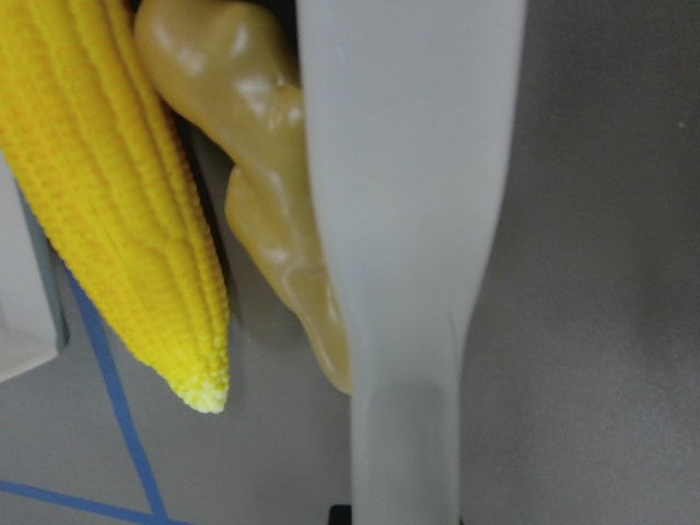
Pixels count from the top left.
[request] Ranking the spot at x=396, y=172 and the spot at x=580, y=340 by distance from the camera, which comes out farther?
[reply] It would be the spot at x=580, y=340.
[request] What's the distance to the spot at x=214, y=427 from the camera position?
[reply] It's roughly 229 millimetres from the lens.
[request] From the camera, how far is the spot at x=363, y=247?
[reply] 107 millimetres, roughly.
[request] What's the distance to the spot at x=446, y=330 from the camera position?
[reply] It's roughly 112 millimetres from the lens.
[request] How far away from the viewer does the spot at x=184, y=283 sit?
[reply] The depth is 158 millimetres.
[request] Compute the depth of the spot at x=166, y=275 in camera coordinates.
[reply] The camera is 154 millimetres from the spot at x=166, y=275.
